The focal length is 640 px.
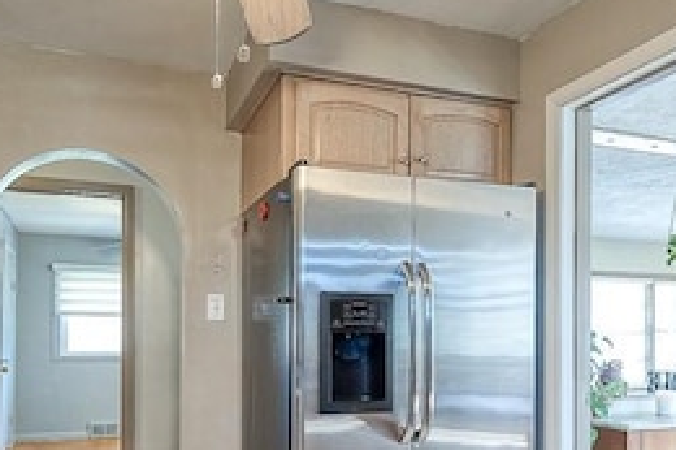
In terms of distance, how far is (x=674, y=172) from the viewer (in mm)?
4768

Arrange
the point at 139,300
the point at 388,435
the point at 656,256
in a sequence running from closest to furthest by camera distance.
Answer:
the point at 388,435, the point at 139,300, the point at 656,256

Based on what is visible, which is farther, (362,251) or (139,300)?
(139,300)

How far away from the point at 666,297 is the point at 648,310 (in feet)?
0.89

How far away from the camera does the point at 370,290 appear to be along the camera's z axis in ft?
7.22

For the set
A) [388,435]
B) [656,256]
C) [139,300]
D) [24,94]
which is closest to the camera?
[388,435]

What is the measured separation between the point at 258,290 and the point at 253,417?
0.54m

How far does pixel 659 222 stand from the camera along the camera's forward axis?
20.5 feet

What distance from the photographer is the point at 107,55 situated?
9.38ft

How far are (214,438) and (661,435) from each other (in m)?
2.76

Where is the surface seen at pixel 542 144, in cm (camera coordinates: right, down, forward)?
(76, -28, 259)

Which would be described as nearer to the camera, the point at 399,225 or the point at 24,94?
the point at 399,225

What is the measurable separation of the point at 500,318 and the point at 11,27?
220cm

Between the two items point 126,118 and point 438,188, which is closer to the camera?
point 438,188

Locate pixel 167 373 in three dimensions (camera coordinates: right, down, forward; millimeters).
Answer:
(-1011, 886, 3627)

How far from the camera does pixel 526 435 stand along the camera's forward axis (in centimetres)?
235

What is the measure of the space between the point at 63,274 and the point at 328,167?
587 cm

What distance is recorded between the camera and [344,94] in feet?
8.11

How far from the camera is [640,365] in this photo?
6.82 meters

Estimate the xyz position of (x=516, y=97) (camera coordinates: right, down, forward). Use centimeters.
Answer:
(69, -48, 274)

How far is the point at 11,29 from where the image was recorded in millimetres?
2630

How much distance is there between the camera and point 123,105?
2.87 meters

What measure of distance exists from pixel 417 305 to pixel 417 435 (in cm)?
45
